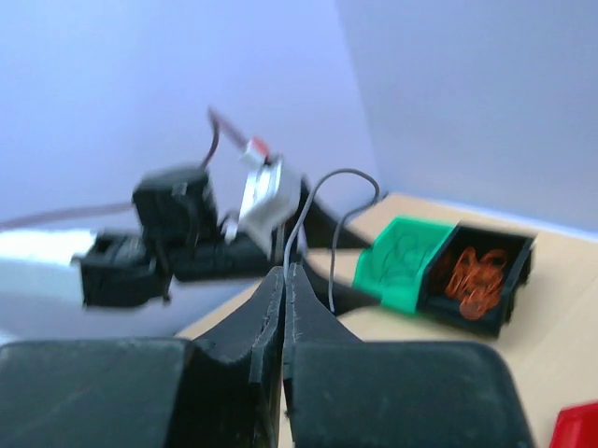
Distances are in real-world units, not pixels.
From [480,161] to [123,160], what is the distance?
68.3 cm

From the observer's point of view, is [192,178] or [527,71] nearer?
[192,178]

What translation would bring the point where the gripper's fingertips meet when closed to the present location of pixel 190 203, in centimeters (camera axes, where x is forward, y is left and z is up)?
(16.9, 9.0, 4.0)

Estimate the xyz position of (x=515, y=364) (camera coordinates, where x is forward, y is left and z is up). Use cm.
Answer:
(47.2, -27.7, -17.8)

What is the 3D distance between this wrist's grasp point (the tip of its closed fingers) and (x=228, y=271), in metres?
0.217

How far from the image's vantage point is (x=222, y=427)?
0.150 feet

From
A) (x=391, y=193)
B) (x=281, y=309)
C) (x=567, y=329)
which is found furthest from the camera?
(x=391, y=193)

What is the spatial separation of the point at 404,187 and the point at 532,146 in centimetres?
34.5

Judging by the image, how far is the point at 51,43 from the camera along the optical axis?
0.575 meters

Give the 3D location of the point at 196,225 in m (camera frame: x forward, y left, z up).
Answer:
(0.332, 0.094, 0.001)

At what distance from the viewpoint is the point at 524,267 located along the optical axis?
54.1cm

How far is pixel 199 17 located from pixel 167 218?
532mm

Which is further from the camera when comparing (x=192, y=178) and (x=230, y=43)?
(x=230, y=43)

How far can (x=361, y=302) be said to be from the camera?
36.2 cm

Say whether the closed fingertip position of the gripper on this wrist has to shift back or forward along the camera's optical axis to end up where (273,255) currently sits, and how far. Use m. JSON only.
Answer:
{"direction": "forward", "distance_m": 0.190}

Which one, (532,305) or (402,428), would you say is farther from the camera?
(532,305)

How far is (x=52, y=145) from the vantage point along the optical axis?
60.7cm

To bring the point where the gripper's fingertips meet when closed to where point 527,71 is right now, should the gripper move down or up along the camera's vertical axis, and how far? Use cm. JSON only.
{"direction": "up", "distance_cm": 26.3}

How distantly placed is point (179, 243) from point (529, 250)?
0.495 metres

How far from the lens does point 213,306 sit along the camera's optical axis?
2.752 ft

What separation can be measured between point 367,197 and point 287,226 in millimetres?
716

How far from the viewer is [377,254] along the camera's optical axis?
27.01 inches

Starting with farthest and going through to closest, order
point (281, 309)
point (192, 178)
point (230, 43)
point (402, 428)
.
point (230, 43) > point (192, 178) > point (281, 309) > point (402, 428)

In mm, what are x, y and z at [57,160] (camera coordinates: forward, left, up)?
(616, 410, 112)

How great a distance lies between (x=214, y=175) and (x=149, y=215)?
45.3 cm

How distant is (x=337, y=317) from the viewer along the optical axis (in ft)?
1.216

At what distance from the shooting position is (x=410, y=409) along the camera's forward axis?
0.030 m
